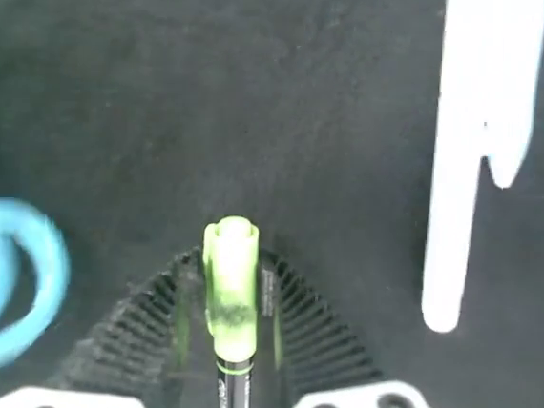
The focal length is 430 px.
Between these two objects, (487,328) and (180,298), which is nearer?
(180,298)

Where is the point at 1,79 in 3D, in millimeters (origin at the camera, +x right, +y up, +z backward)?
(-83, 38, -131)

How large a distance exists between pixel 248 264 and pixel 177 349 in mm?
33

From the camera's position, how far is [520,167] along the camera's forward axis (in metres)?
0.14

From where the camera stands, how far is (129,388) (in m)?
0.08

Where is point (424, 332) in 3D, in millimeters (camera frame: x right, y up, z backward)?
(56, -48, -163)

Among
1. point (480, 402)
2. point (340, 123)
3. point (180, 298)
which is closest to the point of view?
point (180, 298)

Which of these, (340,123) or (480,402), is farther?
(480,402)

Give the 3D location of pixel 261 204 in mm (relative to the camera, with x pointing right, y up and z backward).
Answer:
(-3, 0, -145)

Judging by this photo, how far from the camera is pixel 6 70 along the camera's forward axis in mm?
130

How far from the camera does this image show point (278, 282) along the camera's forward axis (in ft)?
0.38

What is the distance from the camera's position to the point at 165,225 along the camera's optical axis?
14.8 cm

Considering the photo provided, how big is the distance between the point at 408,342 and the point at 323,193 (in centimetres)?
6.8

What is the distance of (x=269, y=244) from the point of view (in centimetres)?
15.1

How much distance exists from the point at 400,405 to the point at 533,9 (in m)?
0.11

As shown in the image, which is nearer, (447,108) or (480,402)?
(447,108)

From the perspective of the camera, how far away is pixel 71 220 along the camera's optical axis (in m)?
0.15

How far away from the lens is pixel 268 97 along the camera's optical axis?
13.3 centimetres

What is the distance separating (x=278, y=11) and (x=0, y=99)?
0.09 meters

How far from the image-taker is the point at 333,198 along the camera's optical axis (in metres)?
0.14

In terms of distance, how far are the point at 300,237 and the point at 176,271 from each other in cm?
5.1

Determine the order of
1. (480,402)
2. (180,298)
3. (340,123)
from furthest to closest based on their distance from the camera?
(480,402) > (340,123) > (180,298)

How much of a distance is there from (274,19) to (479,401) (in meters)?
0.16
